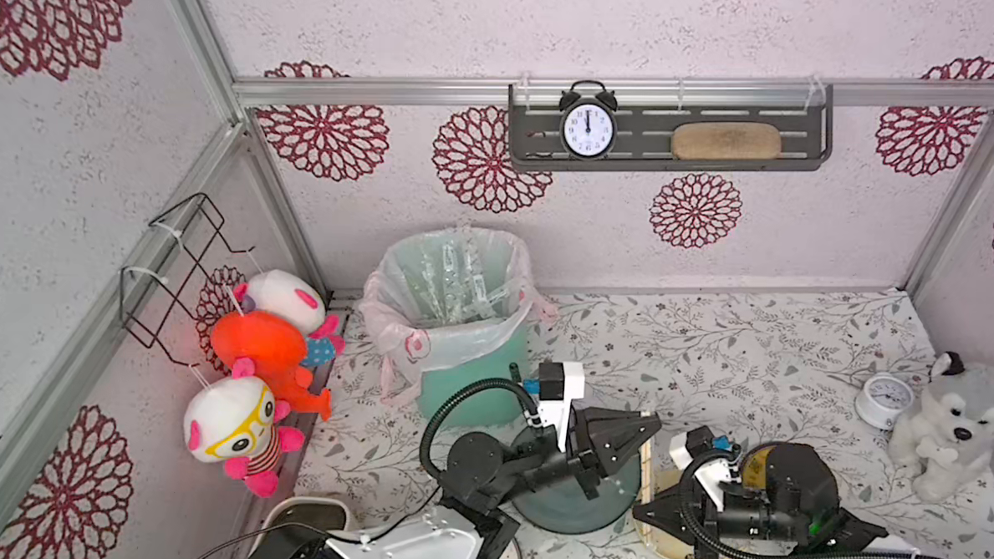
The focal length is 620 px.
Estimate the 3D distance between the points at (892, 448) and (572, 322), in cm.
59.5
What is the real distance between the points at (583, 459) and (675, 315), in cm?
62.2
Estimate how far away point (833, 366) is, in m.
1.130
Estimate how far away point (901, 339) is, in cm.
116.5
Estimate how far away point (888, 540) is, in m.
0.616
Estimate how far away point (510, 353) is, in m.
0.849
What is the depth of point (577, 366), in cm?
63.3
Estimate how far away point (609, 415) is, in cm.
67.7
